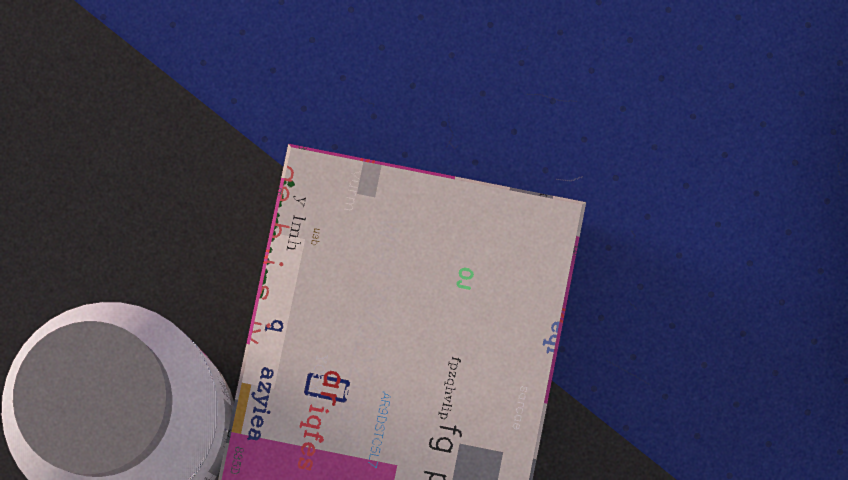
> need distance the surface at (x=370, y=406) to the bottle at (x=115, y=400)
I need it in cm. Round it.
8 cm
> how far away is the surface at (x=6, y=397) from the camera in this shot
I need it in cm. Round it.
53 cm
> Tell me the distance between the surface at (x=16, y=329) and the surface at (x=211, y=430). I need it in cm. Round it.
9 cm
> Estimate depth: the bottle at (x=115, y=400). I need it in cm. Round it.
51 cm
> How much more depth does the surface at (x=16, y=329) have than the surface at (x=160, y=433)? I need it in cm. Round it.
9 cm
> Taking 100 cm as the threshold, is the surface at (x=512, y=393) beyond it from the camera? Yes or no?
no
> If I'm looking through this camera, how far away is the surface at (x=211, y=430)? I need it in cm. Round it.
54 cm
